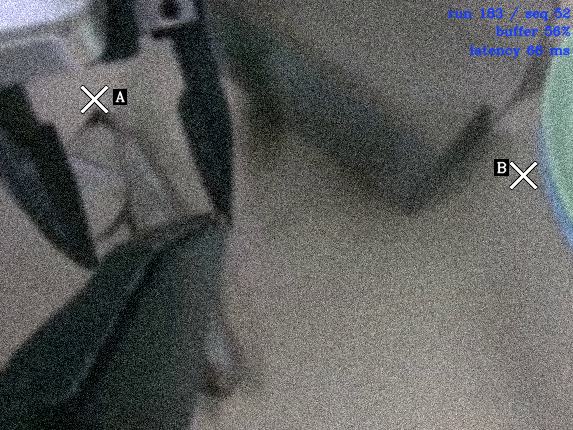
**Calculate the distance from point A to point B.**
Roughly 6.9 inches.

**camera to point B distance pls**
Approximately 8.9 inches.

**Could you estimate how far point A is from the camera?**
The depth is 10.0 inches.

